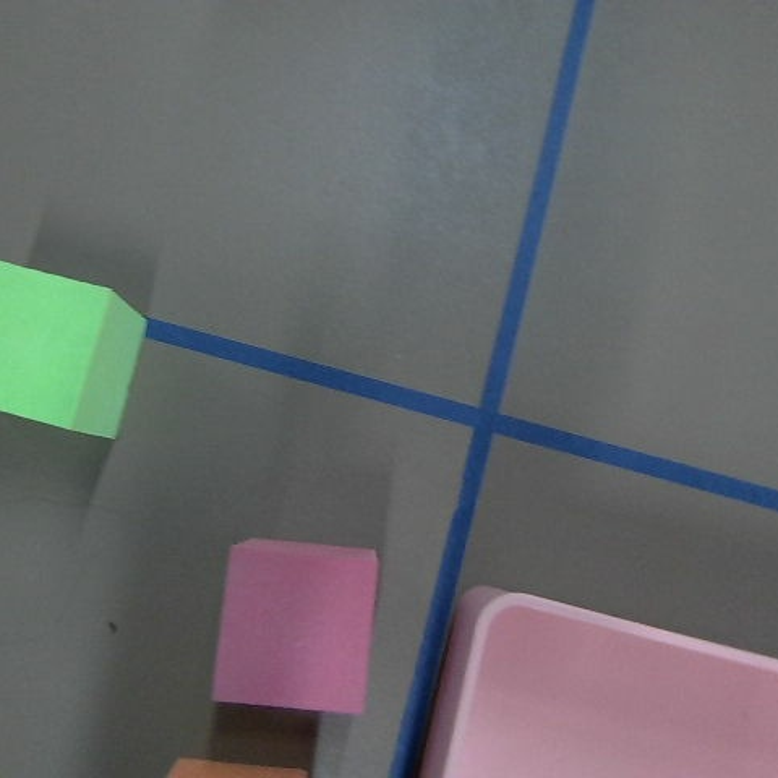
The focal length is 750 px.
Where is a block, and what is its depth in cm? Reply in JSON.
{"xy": [39, 347], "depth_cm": 30.2}
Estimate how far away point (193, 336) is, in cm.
38.3
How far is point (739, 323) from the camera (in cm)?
39.8
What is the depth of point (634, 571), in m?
0.378
